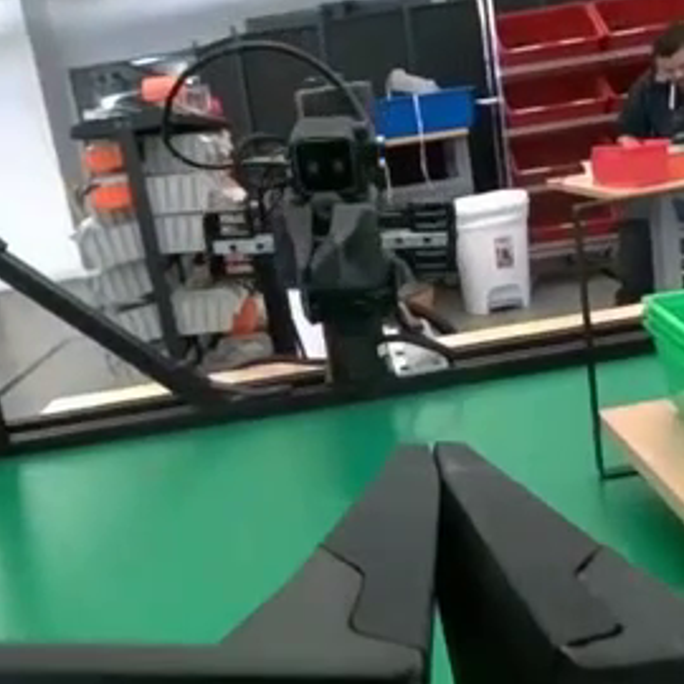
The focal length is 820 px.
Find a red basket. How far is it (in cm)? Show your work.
Pixel: (556, 34)
Edge pixels: (499, 42), (602, 26)
Span in pixels = √((602 - 499)² + (42 - 26)²) = 104 px
Physical span ≈ 49.2 cm
Depth = focal length × physical span / span in pixels = 820 × 49.2 / 104 = 387.9 cm
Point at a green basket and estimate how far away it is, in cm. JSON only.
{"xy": [680, 312], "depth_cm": 49.0}
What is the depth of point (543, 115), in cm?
400.7
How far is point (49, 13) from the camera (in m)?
4.401
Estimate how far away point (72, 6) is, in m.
4.391
